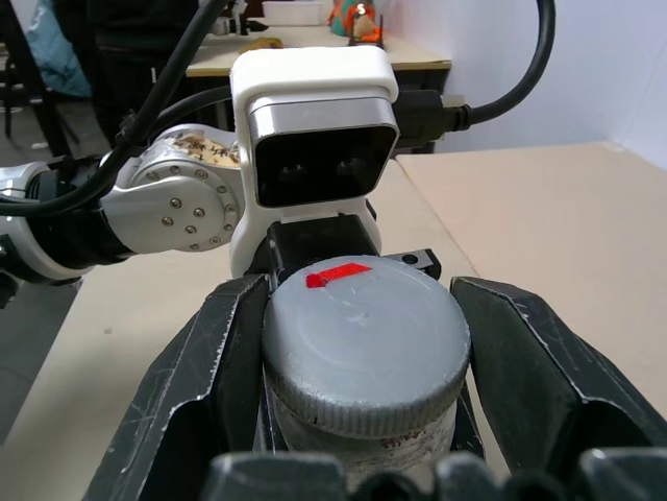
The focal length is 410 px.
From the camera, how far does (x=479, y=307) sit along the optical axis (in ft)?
0.295

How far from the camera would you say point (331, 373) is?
0.081 meters

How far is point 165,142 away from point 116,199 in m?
0.038

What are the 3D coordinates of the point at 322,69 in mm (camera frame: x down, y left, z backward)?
(-51, 1, -116)

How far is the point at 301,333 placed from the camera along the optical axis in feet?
0.292

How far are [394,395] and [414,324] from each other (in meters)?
0.019

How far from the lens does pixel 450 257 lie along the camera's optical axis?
46.3cm

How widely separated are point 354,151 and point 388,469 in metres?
0.084

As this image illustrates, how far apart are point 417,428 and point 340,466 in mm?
31

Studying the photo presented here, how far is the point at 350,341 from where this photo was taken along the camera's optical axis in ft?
0.285

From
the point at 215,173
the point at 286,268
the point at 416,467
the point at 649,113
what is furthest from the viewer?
the point at 649,113

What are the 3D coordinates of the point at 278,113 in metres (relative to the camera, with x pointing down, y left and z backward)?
(-0.037, 0.013, -0.112)

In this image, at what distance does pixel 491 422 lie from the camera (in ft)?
0.276

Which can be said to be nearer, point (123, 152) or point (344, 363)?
point (344, 363)

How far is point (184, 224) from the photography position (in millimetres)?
212

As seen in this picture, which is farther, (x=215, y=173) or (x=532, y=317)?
(x=215, y=173)

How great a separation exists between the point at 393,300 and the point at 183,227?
0.489 feet

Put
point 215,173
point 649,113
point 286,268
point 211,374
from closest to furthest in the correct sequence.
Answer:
point 211,374, point 286,268, point 215,173, point 649,113

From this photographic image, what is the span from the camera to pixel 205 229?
21.5cm

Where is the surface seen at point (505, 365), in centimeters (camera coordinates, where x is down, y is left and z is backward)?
(2.2, -3.4, -7.7)

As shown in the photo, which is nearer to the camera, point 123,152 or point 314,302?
point 314,302

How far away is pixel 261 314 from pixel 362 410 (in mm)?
33

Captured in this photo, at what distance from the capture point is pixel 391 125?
115mm
